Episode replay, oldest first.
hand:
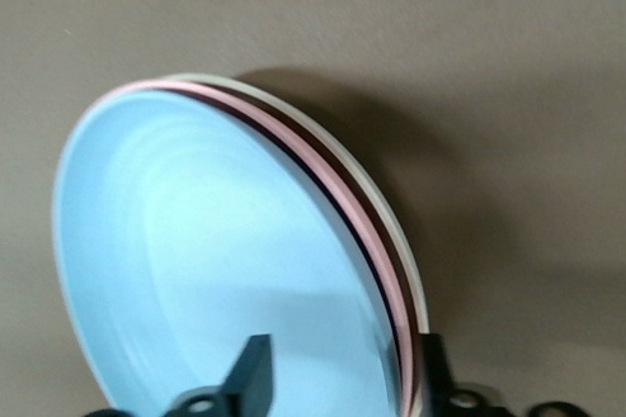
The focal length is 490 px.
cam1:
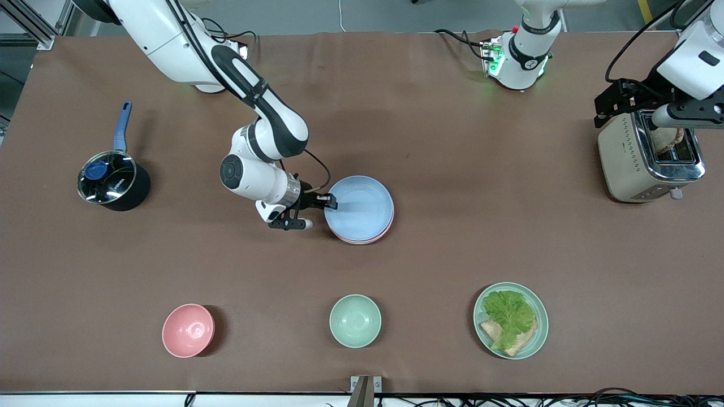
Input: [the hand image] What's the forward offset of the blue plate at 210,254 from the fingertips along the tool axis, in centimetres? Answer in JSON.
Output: {"value_cm": 5.8}
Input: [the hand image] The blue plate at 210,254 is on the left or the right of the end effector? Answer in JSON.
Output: {"value": "left"}
